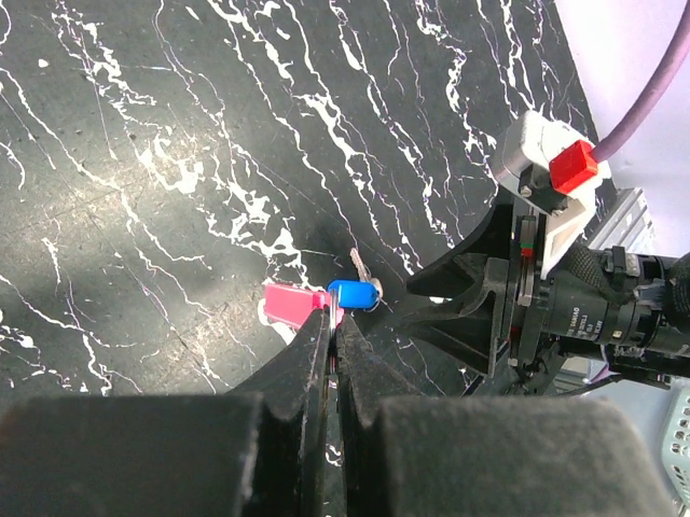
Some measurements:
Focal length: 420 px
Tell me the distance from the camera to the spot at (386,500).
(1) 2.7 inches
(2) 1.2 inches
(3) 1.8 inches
(2)

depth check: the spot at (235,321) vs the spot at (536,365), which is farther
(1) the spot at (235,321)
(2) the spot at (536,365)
(2)

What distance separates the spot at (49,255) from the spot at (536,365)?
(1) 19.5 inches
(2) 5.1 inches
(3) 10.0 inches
(1)

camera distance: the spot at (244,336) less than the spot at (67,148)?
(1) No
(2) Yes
(1)

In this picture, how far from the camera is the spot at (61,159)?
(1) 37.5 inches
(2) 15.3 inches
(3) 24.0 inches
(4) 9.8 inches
(4)

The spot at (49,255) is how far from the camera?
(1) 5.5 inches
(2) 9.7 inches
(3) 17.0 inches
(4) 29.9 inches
(2)

